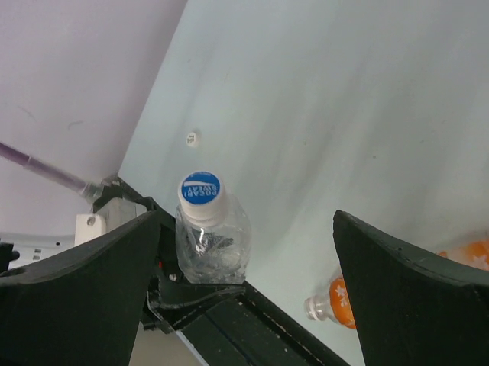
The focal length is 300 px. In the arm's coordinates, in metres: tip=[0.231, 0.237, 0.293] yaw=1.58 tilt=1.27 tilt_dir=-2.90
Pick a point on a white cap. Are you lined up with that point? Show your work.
White cap: pixel (202, 197)
Going straight down, the gripper lands at: (385, 253)
Offset right in the picture ~ -0.040 m
Offset up in the picture ~ 0.018 m
Picture right, in the arm's axes = (cos(yaw), sin(yaw)) = (cos(1.58), sin(1.58)) = (-0.009, 1.000)
Picture up, in the arm's axes = (-sin(yaw), cos(yaw)) = (-1.000, -0.009)
Move = offset right * picture right + offset up * picture up = -0.040 * (-0.009, 1.000) + 0.018 * (-1.000, -0.009) = (-0.018, -0.040) m
Target = tip + move = (0.231, 0.237) + (-0.018, -0.040) = (0.213, 0.197) m
Length of the move = sqrt((-0.018)**2 + (-0.040)**2) = 0.044 m
Lined up (within 0.02 m)? 0.044 >= 0.02, so no
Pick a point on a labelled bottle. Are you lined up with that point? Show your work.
Labelled bottle: pixel (212, 238)
Going straight down, the gripper lands at: (385, 253)
Offset right in the picture ~ -0.064 m
Offset up in the picture ~ 0.000 m
Picture right, in the arm's axes = (cos(yaw), sin(yaw)) = (cos(1.58), sin(1.58)) = (-0.009, 1.000)
Picture up, in the arm's axes = (-sin(yaw), cos(yaw)) = (-1.000, -0.009)
Move = offset right * picture right + offset up * picture up = -0.064 * (-0.009, 1.000) + 0.000 * (-1.000, -0.009) = (0.001, -0.064) m
Target = tip + move = (0.231, 0.237) + (0.001, -0.064) = (0.232, 0.173) m
Length of the move = sqrt(0.001**2 + (-0.064)**2) = 0.064 m
Lined up (within 0.02 m)? 0.064 >= 0.02, so no
